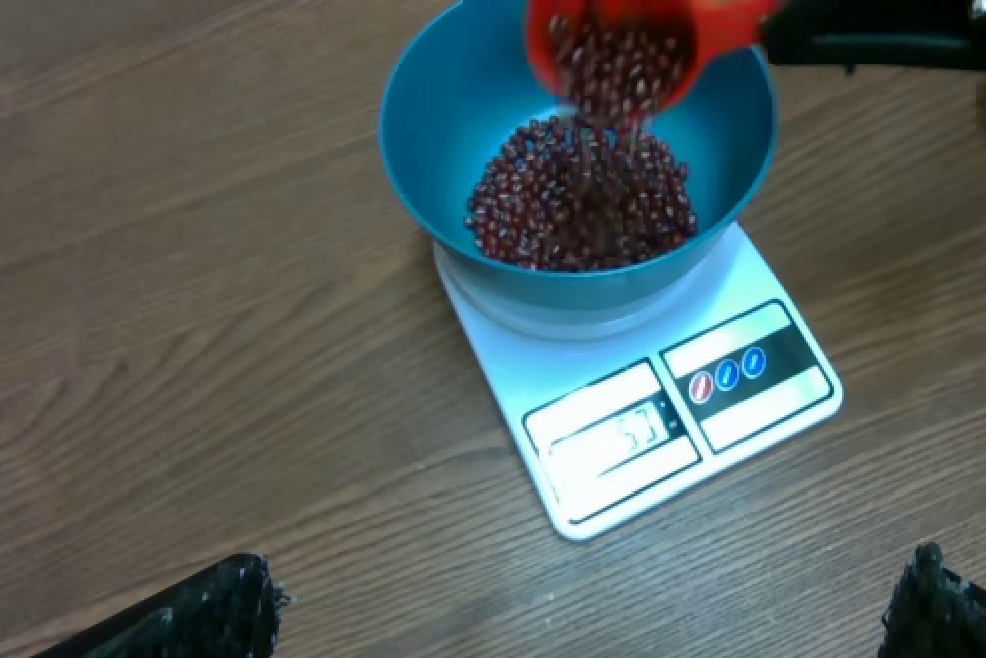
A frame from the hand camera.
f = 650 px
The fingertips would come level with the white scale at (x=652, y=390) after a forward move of 200 millimeters.
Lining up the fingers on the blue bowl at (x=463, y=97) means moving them 63 millimeters left and 49 millimeters up.
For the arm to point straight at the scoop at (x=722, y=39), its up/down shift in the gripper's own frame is 74 millimeters up.
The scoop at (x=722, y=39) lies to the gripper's right.
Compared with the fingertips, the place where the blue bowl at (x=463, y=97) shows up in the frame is higher.
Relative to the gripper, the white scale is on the right.
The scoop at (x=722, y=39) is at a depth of 221 millimeters.
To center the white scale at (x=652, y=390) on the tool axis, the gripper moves 28 millimeters right and 75 millimeters down.
